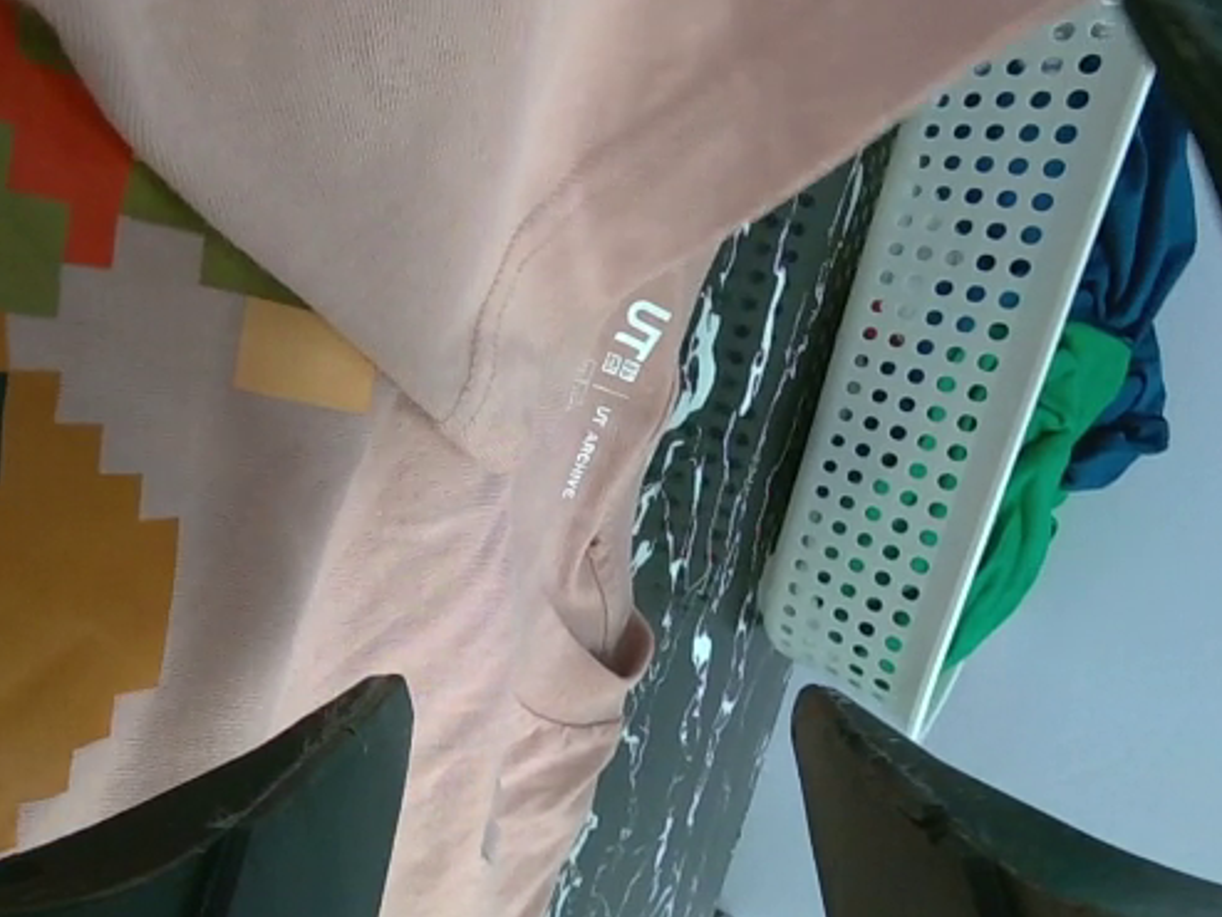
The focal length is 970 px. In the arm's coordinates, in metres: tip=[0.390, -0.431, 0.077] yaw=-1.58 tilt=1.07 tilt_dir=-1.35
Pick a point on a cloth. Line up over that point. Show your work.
Cloth: pixel (1086, 375)
Going straight down, the gripper lands at: (317, 595)
Offset right in the image ~ 0.359 m
Offset up in the image ~ -0.080 m (measured in the arm's xy plane; from this camera angle, the point appears above the landing spot)
Image right, in the arm's axes = (cos(yaw), sin(yaw)) = (cos(-1.58), sin(-1.58)) = (-0.009, -1.000)
Image up, in the arm's axes = (-sin(yaw), cos(yaw)) = (1.000, -0.009)
Move = offset right * image right + offset up * image up = 0.359 * (-0.009, -1.000) + (-0.080) * (1.000, -0.009) = (-0.083, -0.358) m
Goal = tip + move = (0.390, -0.431) + (-0.083, -0.358) = (0.307, -0.789) m
Distance to move = sqrt((-0.083)**2 + (-0.358)**2) = 0.367 m
Lined up before the move (within 0.02 m)? 0.367 >= 0.02, so no
